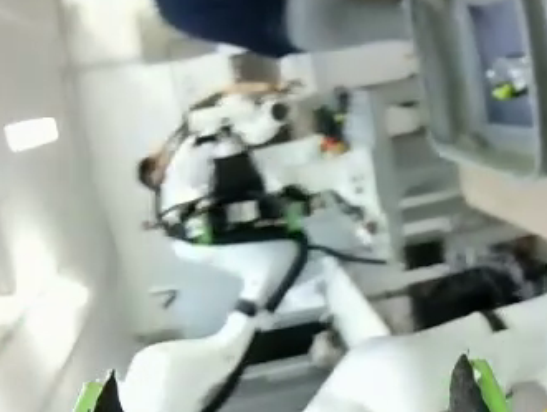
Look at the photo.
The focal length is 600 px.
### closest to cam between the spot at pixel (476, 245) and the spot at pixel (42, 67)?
The spot at pixel (476, 245) is nearer the lens.

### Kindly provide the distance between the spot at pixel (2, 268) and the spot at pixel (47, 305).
Best guess: 2.1 ft.

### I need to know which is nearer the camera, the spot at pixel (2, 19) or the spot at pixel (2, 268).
The nearer one is the spot at pixel (2, 268).

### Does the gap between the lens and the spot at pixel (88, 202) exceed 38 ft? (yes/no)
No

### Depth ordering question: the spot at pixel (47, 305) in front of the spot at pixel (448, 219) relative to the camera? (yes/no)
No

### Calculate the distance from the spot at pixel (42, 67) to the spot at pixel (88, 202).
That's roughly 4.2 ft.

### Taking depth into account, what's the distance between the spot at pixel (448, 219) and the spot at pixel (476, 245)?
Straight line: 0.5 ft.

